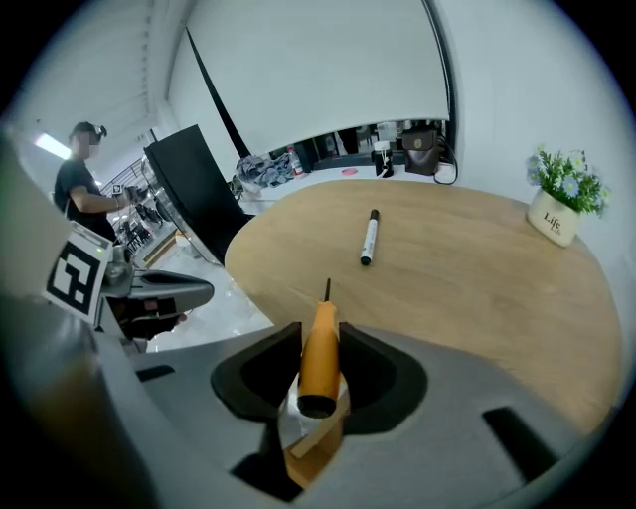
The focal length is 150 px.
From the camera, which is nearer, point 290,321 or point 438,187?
point 290,321

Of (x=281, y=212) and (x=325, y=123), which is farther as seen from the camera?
(x=325, y=123)

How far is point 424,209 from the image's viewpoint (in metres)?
0.279

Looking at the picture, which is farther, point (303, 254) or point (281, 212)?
point (281, 212)

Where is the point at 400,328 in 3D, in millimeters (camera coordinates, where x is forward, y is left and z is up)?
(144, -91, -88)

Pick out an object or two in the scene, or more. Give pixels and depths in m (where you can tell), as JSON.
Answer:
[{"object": "black-and-white marker", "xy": [370, 237], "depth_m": 0.247}, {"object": "small potted plant", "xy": [556, 204]}, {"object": "oval wooden table", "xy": [467, 288]}, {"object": "screwdriver", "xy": [321, 326], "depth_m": 0.105}]

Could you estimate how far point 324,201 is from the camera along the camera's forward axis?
436mm

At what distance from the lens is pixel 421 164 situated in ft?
1.748

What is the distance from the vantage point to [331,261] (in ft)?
0.823

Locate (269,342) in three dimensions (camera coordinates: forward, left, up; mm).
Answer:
(72, 27, -50)

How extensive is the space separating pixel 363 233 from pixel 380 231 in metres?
0.032

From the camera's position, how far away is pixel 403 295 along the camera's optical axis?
6.72 inches

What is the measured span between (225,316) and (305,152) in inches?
48.19

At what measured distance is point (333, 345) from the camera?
0.096 metres

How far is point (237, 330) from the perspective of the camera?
72.3 centimetres

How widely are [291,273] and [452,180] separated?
0.684 metres

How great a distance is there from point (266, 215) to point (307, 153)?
74.8 cm

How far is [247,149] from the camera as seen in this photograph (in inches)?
53.44
